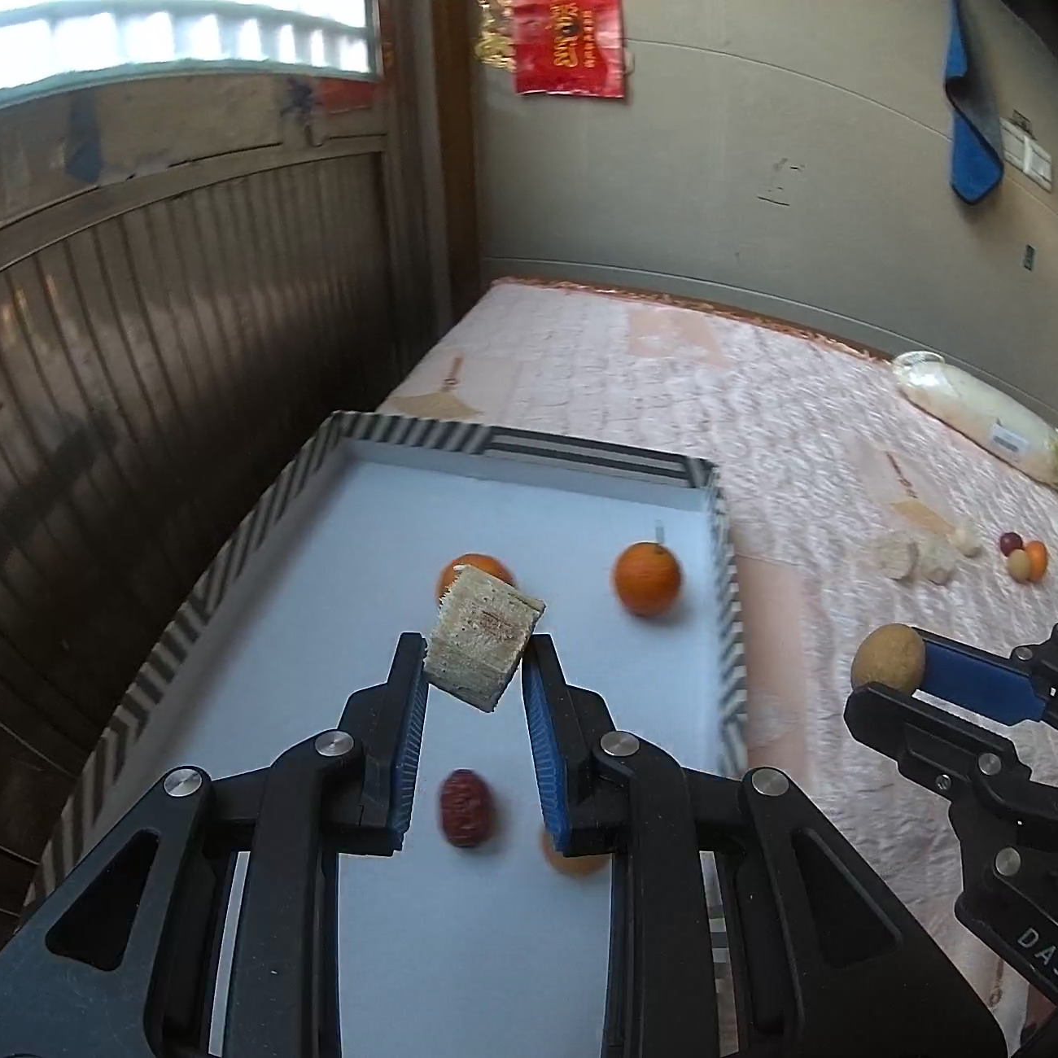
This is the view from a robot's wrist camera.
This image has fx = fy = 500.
To drag the dark red date across to the striped tray seen at 390,432, does it go up or down in the image?
Up

Does moving the pale beige chunk to where the striped tray seen at 390,432 is mean moving it farther from the camera or closer to the camera?
Farther

To put the pale beige chunk at the dark red date, which way in the frame must it move? Answer with up or down.
Down

